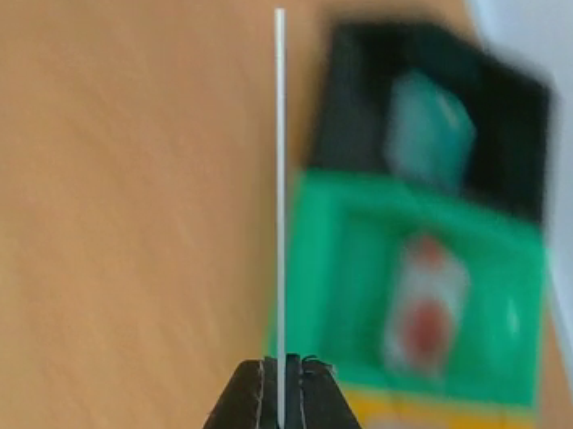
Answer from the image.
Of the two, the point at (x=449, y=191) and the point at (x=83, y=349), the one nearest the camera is the point at (x=83, y=349).
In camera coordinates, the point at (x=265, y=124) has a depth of 43 centimeters.
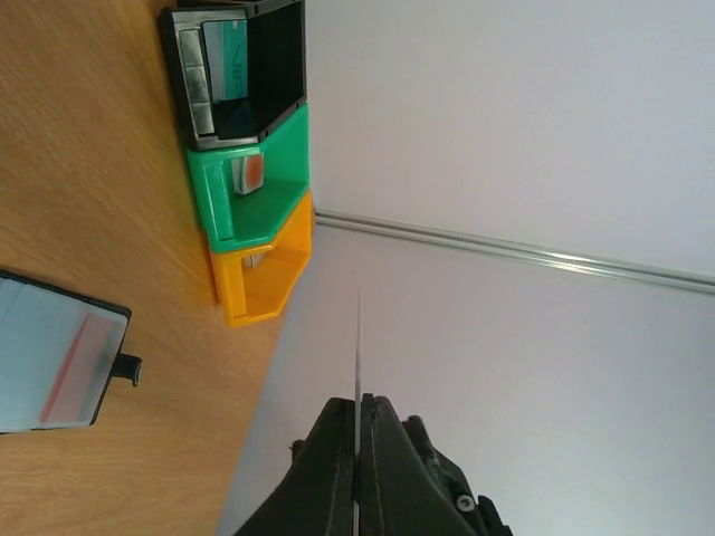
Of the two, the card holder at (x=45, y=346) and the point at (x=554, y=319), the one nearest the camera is the card holder at (x=45, y=346).
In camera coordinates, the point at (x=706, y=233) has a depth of 74 centimeters.
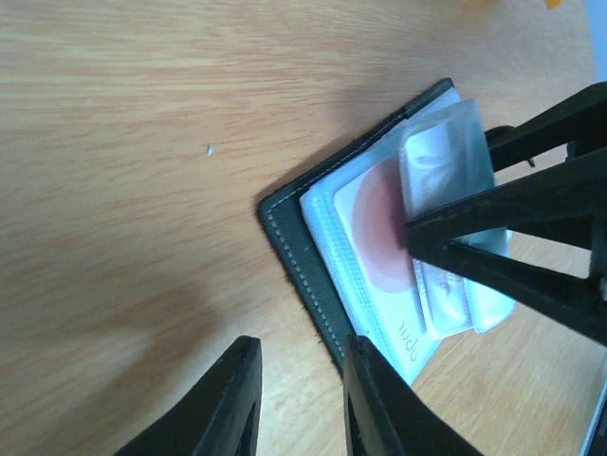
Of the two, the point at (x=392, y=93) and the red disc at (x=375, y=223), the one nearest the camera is the red disc at (x=375, y=223).
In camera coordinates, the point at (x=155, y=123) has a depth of 10 centimeters.
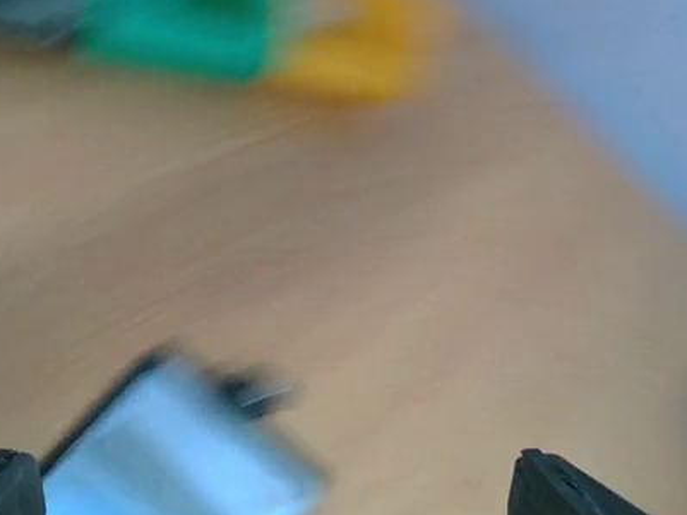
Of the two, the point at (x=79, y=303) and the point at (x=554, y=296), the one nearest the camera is the point at (x=79, y=303).
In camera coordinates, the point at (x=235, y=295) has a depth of 38 centimeters.
